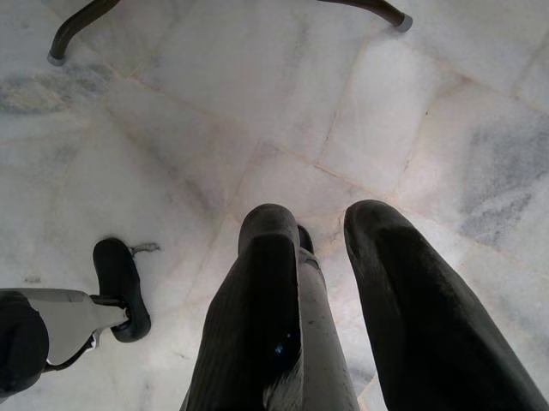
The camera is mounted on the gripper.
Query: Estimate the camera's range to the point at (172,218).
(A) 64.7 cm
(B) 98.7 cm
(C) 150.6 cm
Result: A
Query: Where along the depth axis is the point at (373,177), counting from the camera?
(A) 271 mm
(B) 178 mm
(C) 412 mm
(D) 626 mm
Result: D
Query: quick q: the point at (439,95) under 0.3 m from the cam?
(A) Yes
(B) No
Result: B
